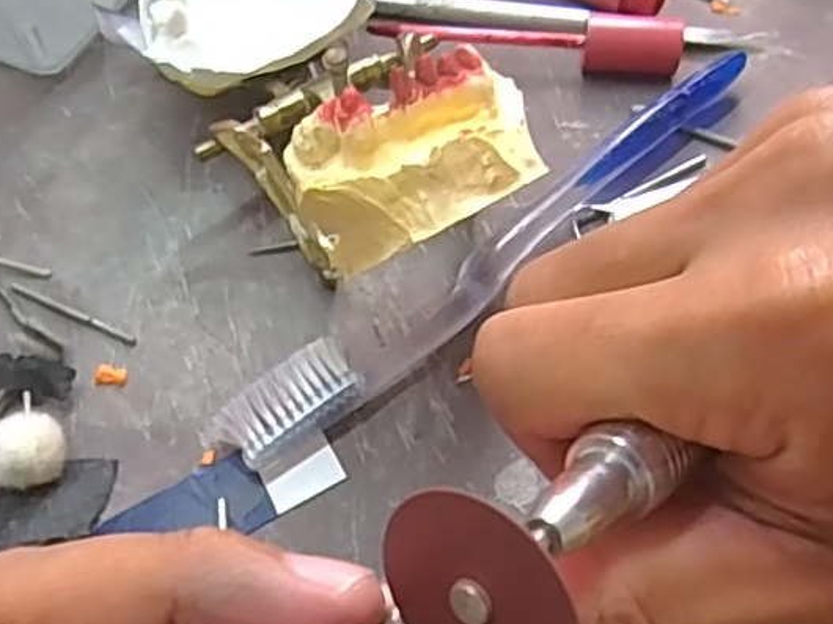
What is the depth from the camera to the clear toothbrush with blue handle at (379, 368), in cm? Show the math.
Opposite edges: (216, 446), (742, 72)
True span parallel to the image plane ≈ 17.9 cm
Span in the image = √((742 − 216)² + (446 − 72)²) = 645 px
Focal length ≈ 890 px
Depth = focal length × true span / span in the image = 890 × 17.9 / 645 = 24.7 cm
